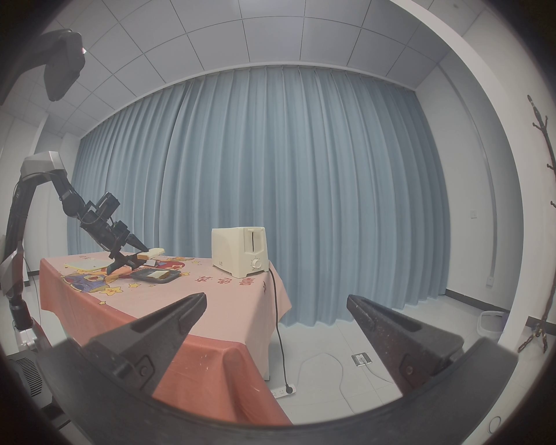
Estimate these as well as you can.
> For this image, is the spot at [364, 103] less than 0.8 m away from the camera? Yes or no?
no
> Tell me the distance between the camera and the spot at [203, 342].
around 0.16 m
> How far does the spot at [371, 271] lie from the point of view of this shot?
around 1.20 m
